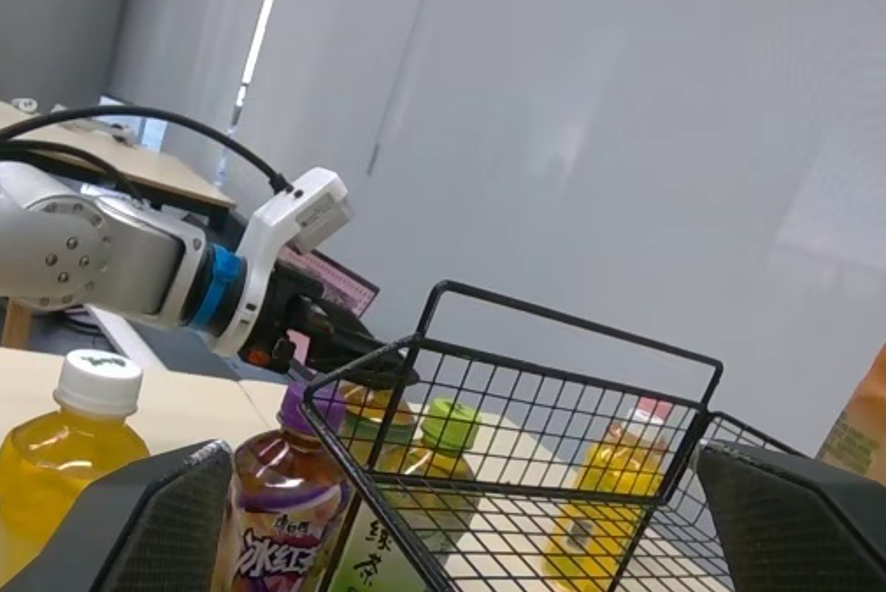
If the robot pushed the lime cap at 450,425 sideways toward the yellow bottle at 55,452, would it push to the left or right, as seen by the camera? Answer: left
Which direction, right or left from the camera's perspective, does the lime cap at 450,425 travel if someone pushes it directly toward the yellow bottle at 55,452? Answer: left
